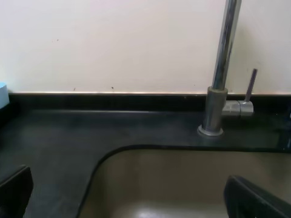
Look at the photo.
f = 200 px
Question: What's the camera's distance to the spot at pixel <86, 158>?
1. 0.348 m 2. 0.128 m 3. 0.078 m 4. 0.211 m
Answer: 1. 0.348 m

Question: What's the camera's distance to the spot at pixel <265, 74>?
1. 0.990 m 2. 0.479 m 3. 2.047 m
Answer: 2. 0.479 m

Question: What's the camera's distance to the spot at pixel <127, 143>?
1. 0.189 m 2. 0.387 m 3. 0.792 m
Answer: 2. 0.387 m

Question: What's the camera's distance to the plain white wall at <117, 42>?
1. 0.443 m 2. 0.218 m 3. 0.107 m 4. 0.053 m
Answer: 1. 0.443 m

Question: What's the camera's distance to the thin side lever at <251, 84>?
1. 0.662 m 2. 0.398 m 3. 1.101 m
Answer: 2. 0.398 m

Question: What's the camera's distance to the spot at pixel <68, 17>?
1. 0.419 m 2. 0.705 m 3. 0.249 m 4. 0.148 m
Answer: 1. 0.419 m

